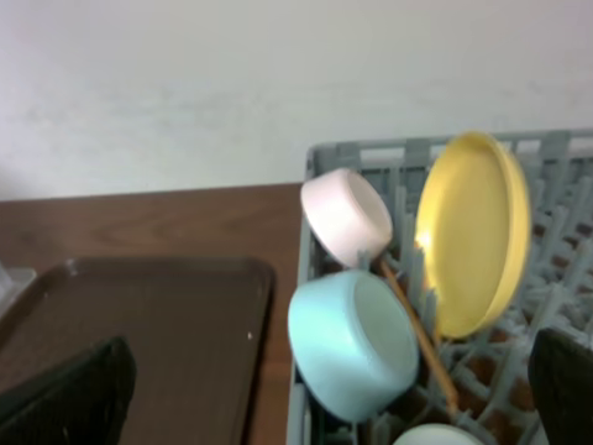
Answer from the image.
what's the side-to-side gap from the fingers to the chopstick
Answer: Right 0.079 m.
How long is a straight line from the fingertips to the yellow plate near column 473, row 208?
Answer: 0.324 m.
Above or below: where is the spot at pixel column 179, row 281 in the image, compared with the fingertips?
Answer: Above.
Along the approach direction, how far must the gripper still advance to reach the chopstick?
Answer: 0.166 m.
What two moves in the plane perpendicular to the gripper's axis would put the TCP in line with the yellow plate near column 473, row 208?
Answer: Right 0.141 m, down 0.077 m.
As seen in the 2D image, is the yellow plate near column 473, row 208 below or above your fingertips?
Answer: Above.
